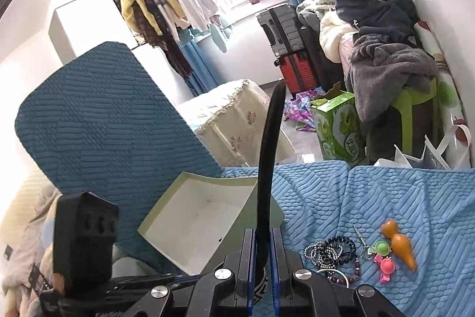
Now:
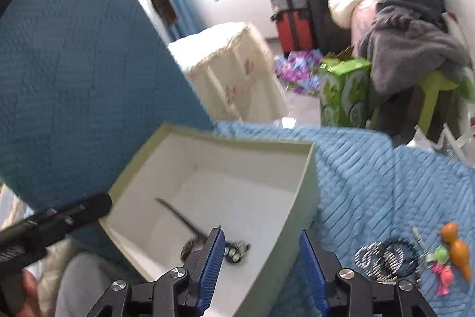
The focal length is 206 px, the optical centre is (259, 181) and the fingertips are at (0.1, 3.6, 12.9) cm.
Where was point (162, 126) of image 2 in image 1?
[182, 174]
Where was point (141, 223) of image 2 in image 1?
[169, 238]
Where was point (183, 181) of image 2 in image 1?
[200, 211]
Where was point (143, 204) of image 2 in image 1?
[171, 225]
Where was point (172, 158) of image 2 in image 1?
[191, 195]
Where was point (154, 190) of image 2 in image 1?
[178, 216]
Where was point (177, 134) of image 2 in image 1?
[193, 178]
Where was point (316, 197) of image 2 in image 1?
[282, 213]
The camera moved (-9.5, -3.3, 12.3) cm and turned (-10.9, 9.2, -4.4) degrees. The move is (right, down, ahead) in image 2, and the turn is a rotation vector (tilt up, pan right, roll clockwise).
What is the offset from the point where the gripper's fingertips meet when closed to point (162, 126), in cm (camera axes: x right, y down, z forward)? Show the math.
Match in image 1: (182, 174)
Lens distortion: too large to triangulate
Estimated depth ≈ 28.5 cm
Right of the camera ≈ -14.9 cm
Down from the camera ≈ -8.4 cm
From the fingertips = (right, down, depth) - fingertips = (-14.9, -8.4, 28.5) - (0.1, 3.6, 12.9) = (-15.0, -12.0, 15.6) cm
Would the fingertips close on that exact spot? no
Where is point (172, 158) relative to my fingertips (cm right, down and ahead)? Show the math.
Match in image 1: (191, 195)
Lens distortion: small
Corrected for the turn = (191, 195) rotated by (10.9, -9.2, 4.4) degrees = (152, 148)
Parallax in x = 152 - 172 = -20 px
Pixels from centre = 152 - 259 = -107 px
Depth = (focal length * move right - pixels from centre * move ahead) / parallax = (206 * (-9.5) - (-107) * 12.3) / (-20) = (-1957 - (-1316.1)) / (-20) = -640.9 / (-20) = 32.0 cm
Right of the camera ≈ -14.4 cm
Down from the camera ≈ -3.8 cm
From the fingertips = (right, down, depth) - fingertips = (-14.4, -3.8, 32.0) - (0.1, 3.6, 12.9) = (-14.5, -7.4, 19.1) cm
Would the fingertips close on that exact spot? no
